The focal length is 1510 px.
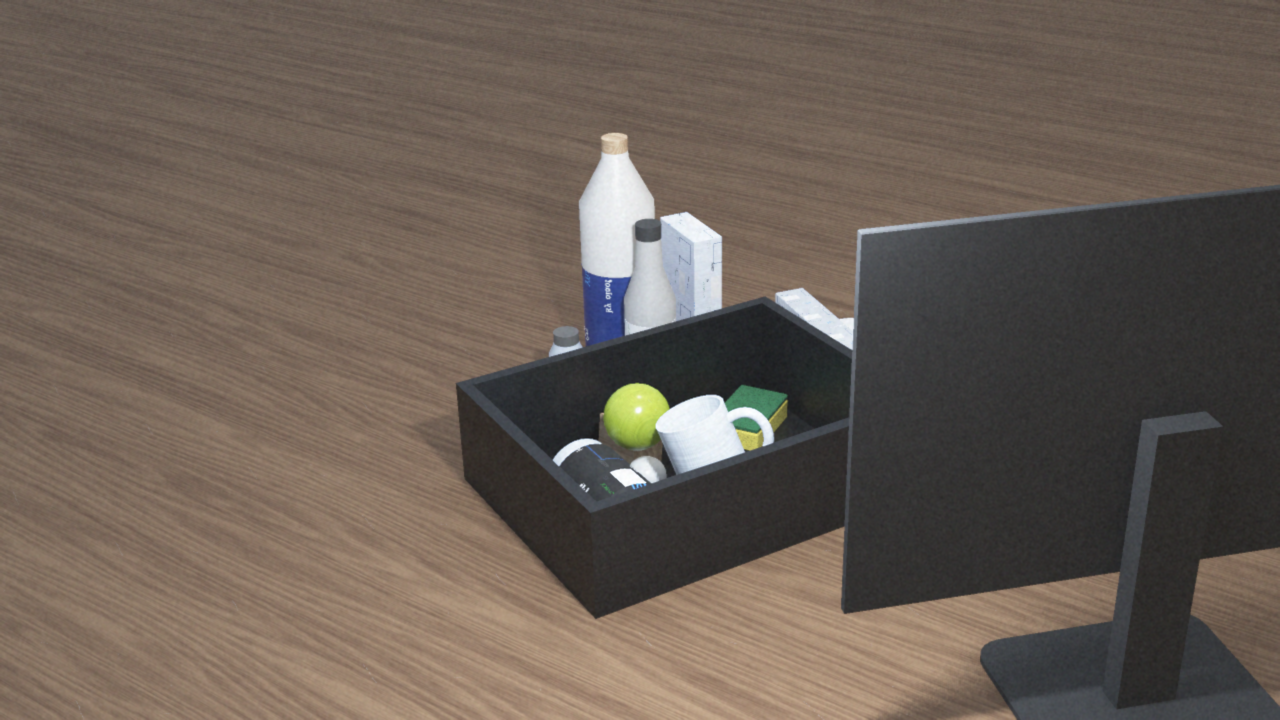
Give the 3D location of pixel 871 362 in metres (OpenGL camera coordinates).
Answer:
(0.170, -0.002, -1.110)

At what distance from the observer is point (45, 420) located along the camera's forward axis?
71.15 inches

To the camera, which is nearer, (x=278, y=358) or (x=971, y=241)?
(x=971, y=241)

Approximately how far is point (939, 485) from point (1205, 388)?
22.5cm

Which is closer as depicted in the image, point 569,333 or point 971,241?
point 971,241

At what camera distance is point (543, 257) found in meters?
2.209

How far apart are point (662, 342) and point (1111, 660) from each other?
0.635 m

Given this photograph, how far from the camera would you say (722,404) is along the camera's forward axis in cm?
151.3

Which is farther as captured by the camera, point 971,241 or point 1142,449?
point 1142,449

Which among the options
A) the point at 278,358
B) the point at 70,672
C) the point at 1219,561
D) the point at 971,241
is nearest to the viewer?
the point at 971,241

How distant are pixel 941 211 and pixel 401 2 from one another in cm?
174.9

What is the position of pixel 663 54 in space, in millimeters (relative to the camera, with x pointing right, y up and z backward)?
(49, 637, -3144)

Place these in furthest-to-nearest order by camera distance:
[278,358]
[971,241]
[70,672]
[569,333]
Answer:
1. [278,358]
2. [569,333]
3. [70,672]
4. [971,241]

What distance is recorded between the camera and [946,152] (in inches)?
101.10

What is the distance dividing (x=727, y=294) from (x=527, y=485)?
25.93 inches

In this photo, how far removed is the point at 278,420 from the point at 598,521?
1.867 ft

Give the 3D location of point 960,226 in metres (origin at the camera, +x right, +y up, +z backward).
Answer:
(0.228, 0.095, -1.075)

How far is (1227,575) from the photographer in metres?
1.471

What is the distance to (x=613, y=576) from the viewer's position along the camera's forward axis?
4.671 ft

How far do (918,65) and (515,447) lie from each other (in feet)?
5.916

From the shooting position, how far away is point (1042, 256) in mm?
1100

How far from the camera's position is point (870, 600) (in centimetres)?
121.1

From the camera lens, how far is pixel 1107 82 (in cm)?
289.7
